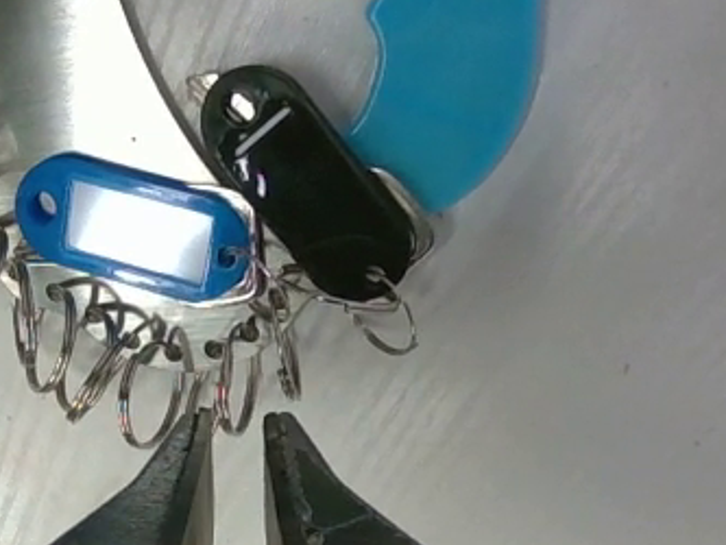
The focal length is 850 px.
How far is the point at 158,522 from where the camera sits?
0.091 metres

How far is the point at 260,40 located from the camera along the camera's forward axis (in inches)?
6.14

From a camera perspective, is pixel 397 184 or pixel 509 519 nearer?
pixel 397 184

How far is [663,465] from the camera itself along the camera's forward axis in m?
0.173

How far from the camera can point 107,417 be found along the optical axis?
0.610 feet

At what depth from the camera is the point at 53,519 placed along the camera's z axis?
198mm

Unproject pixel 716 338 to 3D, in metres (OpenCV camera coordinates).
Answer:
(0.064, 0.012, 0.164)

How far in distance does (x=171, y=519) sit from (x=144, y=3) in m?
0.102

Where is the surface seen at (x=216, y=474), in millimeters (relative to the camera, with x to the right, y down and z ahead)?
(-33, 45, 187)

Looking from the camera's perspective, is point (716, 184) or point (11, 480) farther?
point (11, 480)

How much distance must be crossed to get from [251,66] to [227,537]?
0.106 m

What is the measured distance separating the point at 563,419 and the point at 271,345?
0.060 metres

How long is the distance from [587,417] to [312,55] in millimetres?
87

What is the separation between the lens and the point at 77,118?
16.4cm

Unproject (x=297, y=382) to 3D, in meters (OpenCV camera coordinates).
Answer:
(-0.014, 0.023, 0.177)

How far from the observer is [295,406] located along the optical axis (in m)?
0.179

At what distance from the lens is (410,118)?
15.7 cm

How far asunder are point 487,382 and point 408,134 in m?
0.051

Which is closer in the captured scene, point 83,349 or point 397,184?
point 397,184

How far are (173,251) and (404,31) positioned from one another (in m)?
0.060

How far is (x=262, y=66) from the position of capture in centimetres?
15.3
